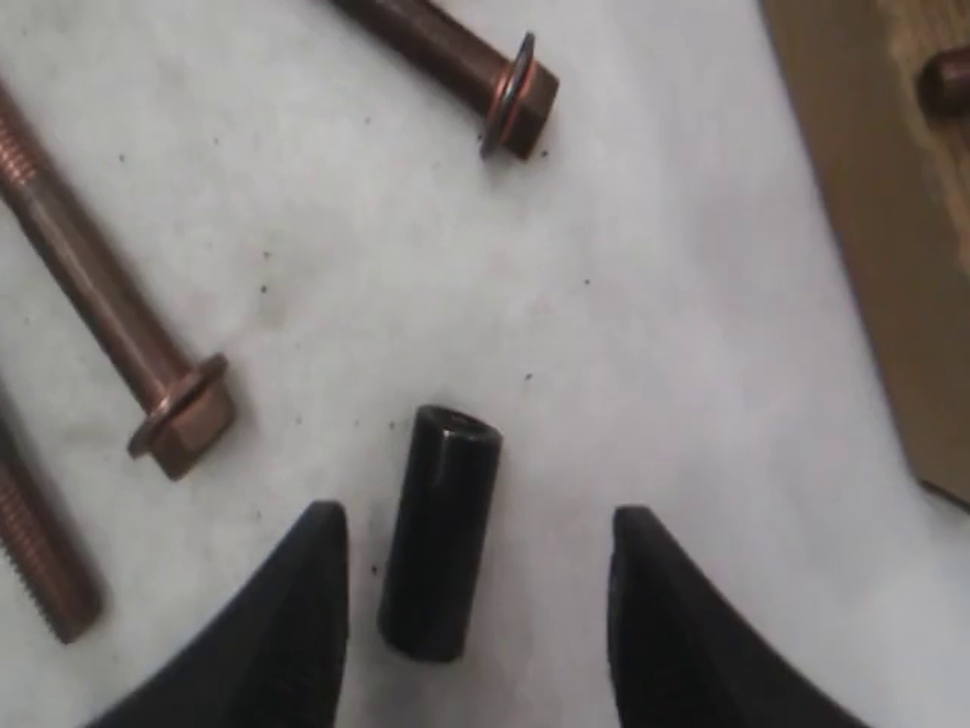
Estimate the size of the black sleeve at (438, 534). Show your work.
Actual size ≈ 4.4 cm
Opposite edges: (415, 660), (462, 413)
Size in the image = sqrt((462 - 415)^2 + (660 - 413)^2) = 251 px
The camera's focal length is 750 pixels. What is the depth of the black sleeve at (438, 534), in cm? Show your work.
Distance = focal length * actual size / size in the image = 750 * 4.4 / 251 = 13.1 cm
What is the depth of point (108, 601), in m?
0.140
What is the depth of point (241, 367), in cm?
14.0
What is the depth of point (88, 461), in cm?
13.8
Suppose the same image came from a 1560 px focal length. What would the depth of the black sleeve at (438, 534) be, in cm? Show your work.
Distance = focal length * actual size / size in the image = 1560 * 4.4 / 251 = 27.3 cm
